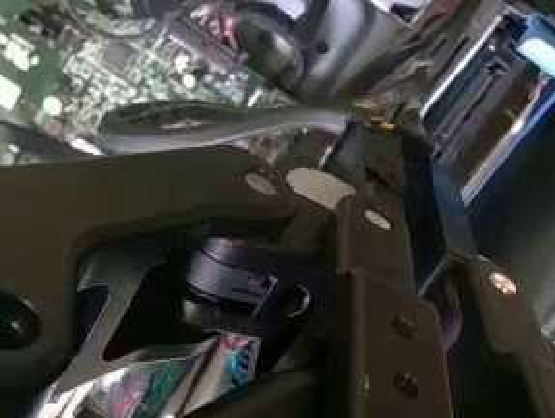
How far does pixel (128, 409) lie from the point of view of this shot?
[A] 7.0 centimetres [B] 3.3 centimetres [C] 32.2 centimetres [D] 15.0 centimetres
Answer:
[C] 32.2 centimetres
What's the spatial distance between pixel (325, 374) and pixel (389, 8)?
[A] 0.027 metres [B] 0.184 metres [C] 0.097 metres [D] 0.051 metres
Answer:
[B] 0.184 metres
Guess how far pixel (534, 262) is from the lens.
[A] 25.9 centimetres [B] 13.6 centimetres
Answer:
[A] 25.9 centimetres
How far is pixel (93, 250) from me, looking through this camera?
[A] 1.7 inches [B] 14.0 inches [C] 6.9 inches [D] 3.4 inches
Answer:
[D] 3.4 inches
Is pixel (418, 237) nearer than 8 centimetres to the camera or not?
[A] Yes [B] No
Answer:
[B] No
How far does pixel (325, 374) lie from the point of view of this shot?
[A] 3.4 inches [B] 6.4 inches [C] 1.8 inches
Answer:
[A] 3.4 inches
